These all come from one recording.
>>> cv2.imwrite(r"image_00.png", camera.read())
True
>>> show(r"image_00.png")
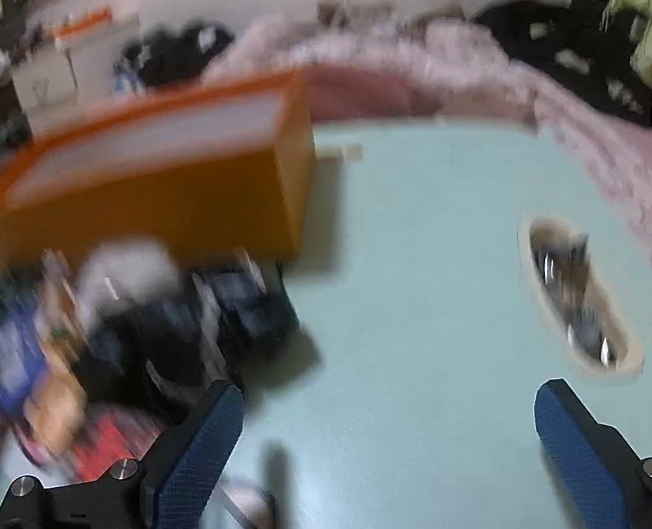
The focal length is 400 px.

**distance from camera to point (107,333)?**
12.9 cm

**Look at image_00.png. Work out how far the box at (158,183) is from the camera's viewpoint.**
17.2 cm

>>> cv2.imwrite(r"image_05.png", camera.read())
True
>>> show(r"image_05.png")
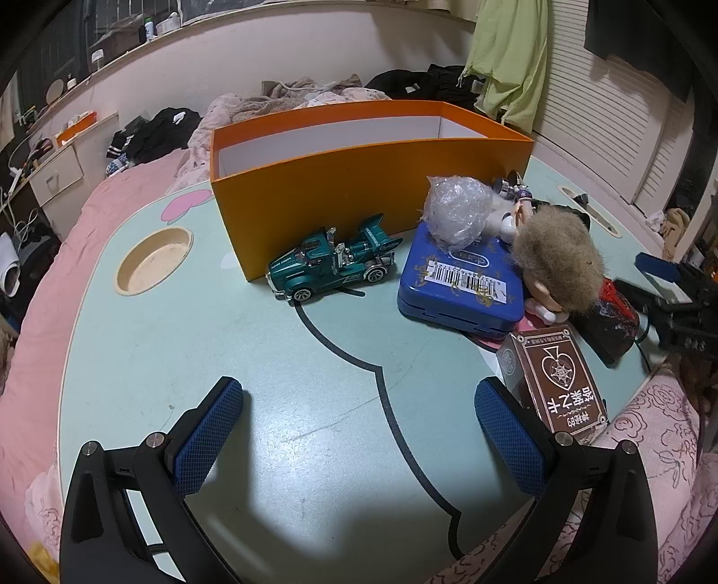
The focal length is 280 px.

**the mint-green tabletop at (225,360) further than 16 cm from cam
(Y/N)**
N

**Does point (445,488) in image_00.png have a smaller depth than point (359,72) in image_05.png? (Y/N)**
Y

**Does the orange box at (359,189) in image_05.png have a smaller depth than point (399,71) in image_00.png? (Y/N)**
Y

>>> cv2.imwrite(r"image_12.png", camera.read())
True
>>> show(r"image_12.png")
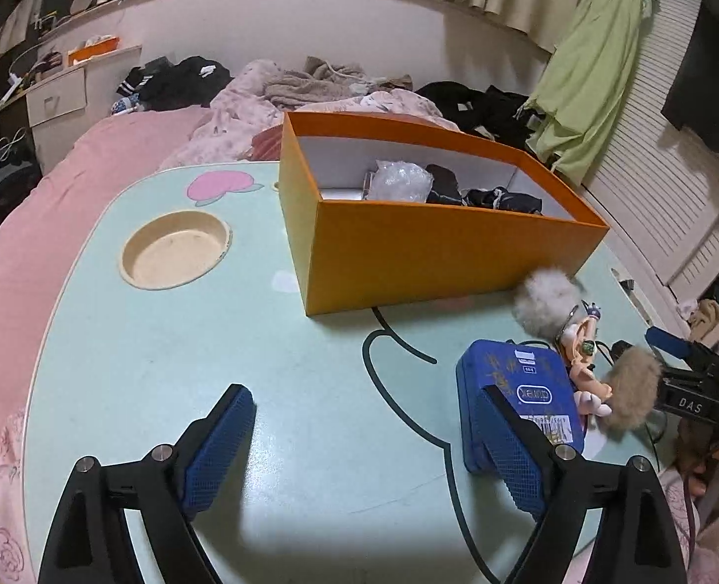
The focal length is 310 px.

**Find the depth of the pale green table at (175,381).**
11.5 cm

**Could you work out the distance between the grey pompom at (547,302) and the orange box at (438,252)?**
8.5 cm

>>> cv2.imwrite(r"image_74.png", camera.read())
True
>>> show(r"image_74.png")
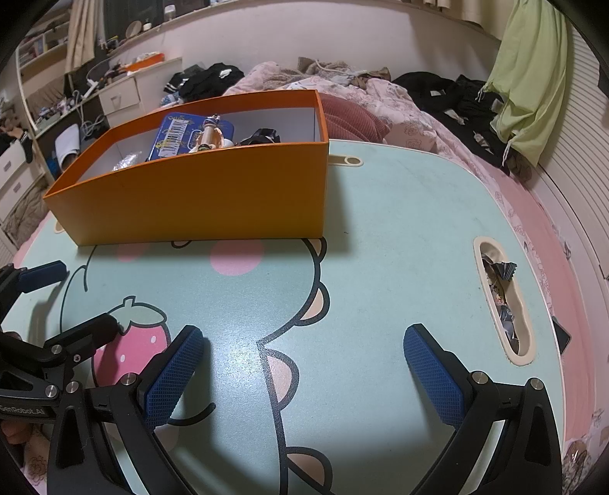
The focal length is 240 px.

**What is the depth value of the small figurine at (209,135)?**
14.3 cm

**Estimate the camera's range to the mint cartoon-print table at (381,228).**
16.1 cm

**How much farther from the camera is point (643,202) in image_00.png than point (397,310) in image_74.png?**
28.9 cm

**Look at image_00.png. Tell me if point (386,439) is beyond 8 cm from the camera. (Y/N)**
Y

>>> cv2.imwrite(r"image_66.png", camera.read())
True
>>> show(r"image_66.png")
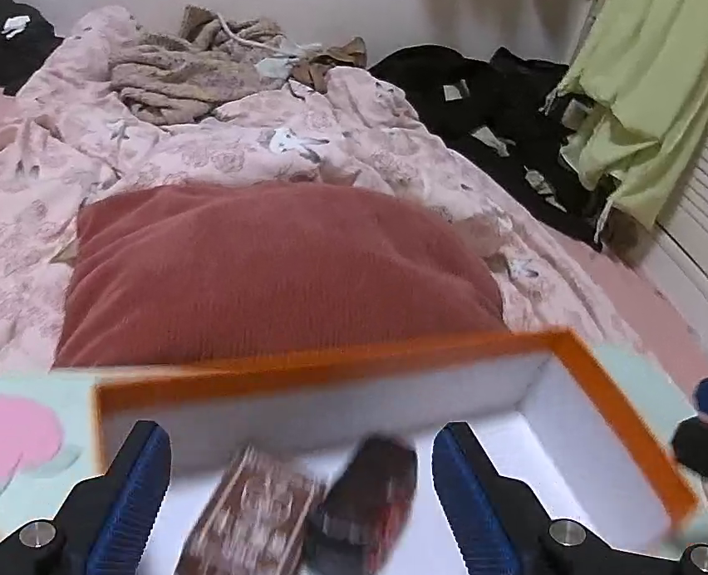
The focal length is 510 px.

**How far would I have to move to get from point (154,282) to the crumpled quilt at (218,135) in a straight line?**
29.5 cm

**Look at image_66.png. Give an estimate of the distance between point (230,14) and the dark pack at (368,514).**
118.9 cm

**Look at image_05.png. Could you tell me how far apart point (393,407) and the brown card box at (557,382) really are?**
7.3 cm

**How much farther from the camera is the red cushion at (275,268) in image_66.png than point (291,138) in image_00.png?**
9.2 cm

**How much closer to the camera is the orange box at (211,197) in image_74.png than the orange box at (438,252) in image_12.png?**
2.1 cm

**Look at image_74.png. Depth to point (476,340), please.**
10.4 cm

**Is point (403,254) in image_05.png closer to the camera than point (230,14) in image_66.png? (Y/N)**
Y

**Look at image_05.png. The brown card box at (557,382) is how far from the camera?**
9.0 cm

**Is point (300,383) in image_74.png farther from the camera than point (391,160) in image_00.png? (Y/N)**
N

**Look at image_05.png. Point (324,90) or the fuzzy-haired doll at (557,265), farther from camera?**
point (324,90)

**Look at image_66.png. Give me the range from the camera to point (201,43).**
100.6 cm

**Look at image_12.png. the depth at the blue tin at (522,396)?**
11.8 cm

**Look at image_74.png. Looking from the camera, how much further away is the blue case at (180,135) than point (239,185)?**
3.7 cm

